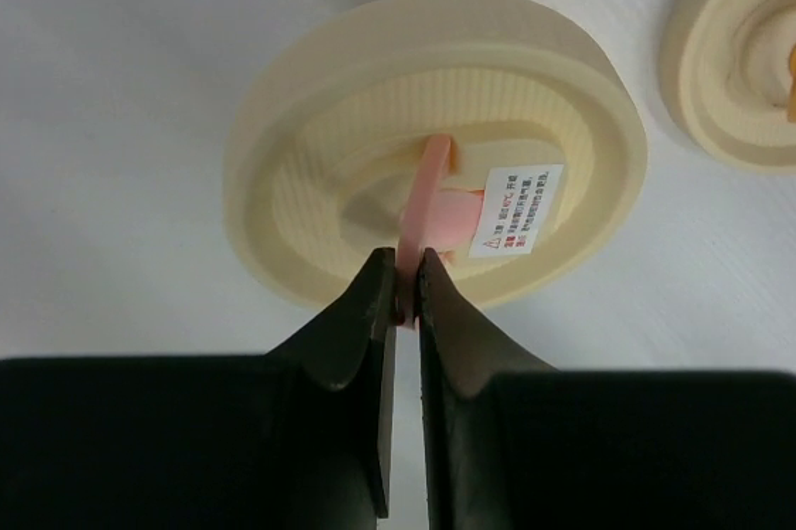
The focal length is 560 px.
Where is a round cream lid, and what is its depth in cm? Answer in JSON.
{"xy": [486, 70], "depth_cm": 12.2}
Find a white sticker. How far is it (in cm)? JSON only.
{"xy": [521, 193], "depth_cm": 14.9}
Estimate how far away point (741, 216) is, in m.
0.291
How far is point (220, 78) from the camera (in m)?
0.260
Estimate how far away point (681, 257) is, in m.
0.305
